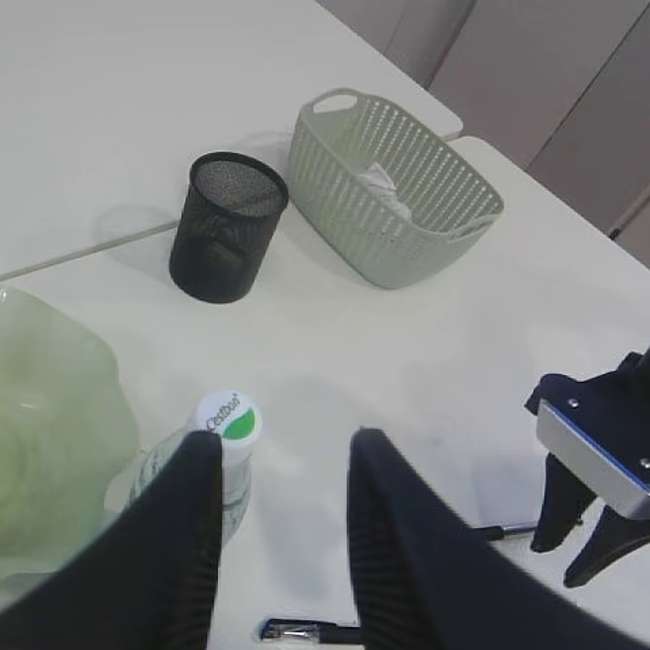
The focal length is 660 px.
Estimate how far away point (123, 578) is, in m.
0.073
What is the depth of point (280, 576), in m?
0.440
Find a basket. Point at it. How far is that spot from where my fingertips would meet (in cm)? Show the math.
Where the fingertips would meet: at (286, 479), depth ≈ 12.0 cm
Basket: at (396, 251), depth ≈ 62.7 cm
Forward = object depth − fingertip depth = 62.7 − 12.0 = 50.7 cm
Right of the fingertips ≈ 11.2 cm
Down from the fingertips ≈ -8.1 cm
Straight-line distance = √(forward² + right² + down²) = √(50.7² + 11.2² + (-8.1)²) = 52.6 cm
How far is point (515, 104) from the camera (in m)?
2.009
